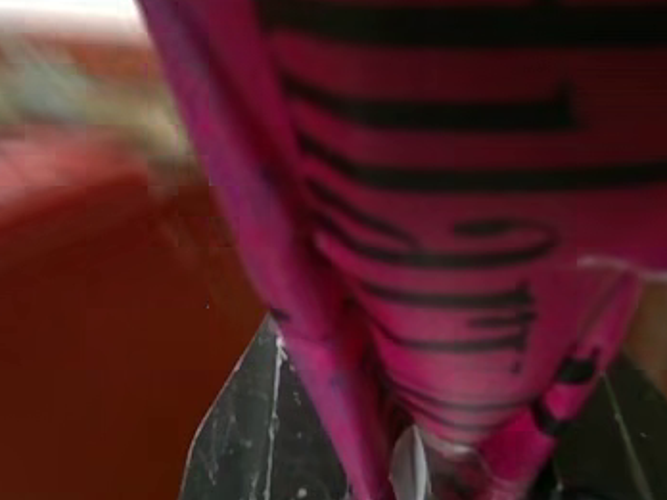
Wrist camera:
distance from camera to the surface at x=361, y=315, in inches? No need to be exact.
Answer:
About 2 inches from the camera.
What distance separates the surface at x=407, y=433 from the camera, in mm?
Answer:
Estimated at 63 millimeters.
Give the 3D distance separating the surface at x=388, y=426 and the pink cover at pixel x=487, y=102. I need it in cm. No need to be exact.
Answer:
Straight line: 3 centimeters.
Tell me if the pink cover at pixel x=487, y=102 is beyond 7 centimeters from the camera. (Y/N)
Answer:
N
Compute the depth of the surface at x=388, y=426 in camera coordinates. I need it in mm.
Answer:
Roughly 63 millimeters from the viewpoint.
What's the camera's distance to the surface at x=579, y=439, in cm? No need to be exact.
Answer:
That's 6 centimeters.
